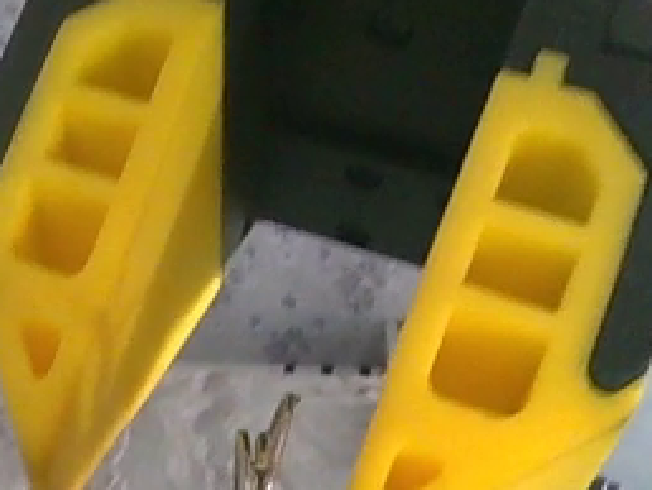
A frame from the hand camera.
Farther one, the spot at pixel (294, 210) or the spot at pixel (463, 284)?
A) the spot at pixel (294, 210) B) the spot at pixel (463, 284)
A
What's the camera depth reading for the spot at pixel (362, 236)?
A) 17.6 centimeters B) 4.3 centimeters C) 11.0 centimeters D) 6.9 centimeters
A
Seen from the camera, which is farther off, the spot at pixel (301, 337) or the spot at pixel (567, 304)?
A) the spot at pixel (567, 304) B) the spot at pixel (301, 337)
B
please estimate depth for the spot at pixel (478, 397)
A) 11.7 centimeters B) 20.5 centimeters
A
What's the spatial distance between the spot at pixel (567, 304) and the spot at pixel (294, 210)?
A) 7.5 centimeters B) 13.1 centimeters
A
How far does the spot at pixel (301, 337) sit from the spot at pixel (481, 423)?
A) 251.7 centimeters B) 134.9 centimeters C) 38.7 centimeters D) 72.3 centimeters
D
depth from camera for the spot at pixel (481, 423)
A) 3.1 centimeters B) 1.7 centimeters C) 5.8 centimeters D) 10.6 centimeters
D
